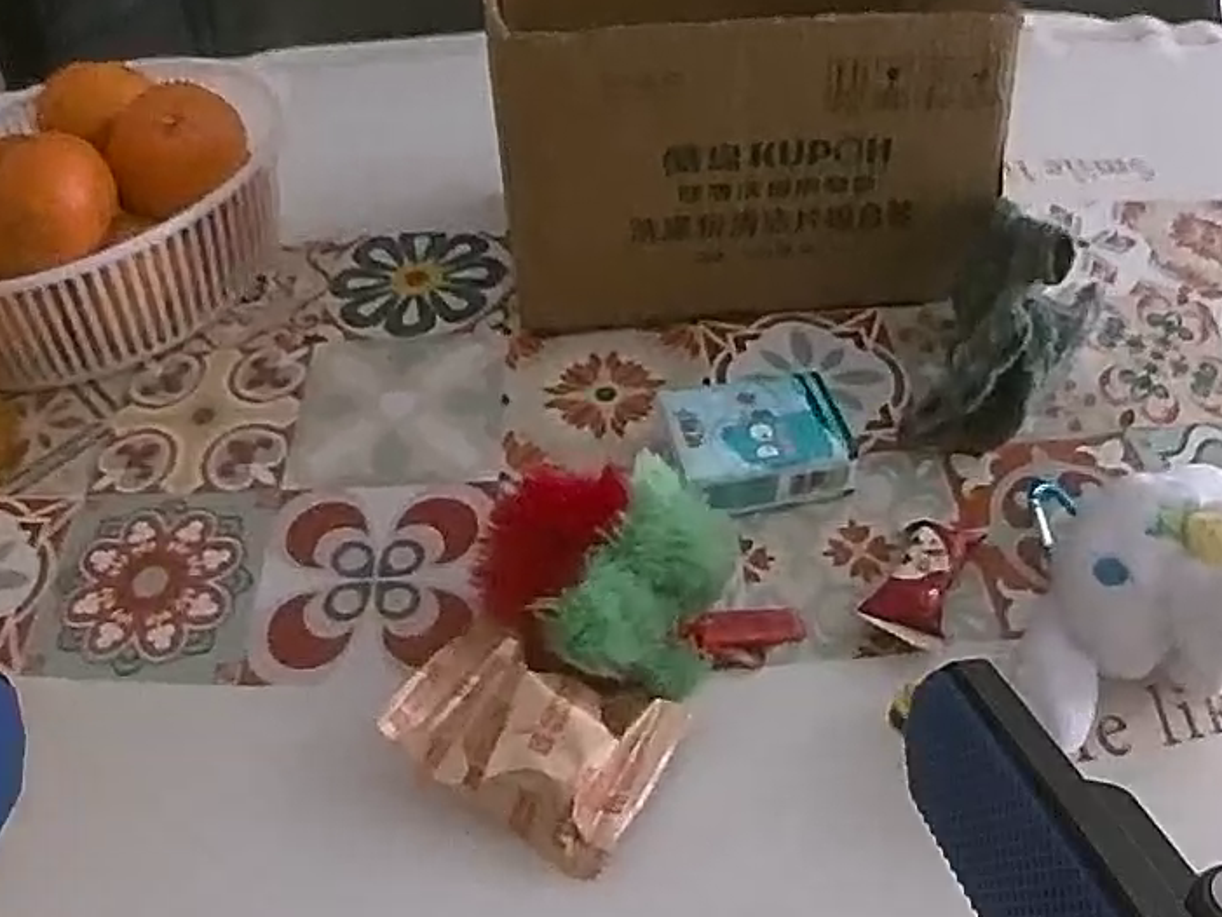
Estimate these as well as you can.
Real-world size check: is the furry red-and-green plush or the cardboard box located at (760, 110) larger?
cardboard box

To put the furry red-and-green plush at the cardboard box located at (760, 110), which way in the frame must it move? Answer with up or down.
up

